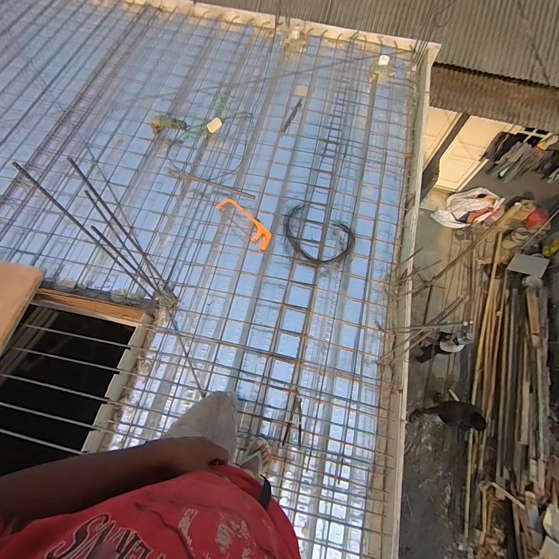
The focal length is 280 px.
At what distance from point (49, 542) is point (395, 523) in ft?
5.019

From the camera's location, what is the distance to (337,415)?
1450 mm

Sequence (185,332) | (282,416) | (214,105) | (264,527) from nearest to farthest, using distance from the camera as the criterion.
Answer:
(264,527) < (282,416) < (185,332) < (214,105)

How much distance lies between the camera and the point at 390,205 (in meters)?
2.070

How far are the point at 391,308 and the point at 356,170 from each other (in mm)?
1112

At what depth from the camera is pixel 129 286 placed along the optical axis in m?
1.680

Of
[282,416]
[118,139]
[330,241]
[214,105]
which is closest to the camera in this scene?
[282,416]

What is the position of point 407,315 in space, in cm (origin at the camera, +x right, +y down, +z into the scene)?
(74.6, 21.0, 164.5)

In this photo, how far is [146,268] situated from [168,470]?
144.8 centimetres

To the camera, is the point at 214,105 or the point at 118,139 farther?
the point at 214,105

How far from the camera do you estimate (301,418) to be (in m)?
1.423

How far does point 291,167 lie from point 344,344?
136.2 cm

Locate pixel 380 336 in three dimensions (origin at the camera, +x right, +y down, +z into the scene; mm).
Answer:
(597, 337, 1675)

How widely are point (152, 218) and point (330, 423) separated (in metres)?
1.647

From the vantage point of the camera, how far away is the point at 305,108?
2.442 meters

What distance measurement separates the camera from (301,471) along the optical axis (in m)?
1.364

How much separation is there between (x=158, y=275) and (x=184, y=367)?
0.570 metres

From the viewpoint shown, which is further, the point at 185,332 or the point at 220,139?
the point at 220,139

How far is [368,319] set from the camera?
1743 mm

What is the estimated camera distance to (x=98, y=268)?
1812 millimetres

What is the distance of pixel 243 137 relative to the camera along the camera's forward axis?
88.22 inches

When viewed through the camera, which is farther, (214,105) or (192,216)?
(214,105)

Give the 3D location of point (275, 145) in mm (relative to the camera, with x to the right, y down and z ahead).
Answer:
(-30, -1048, 2219)
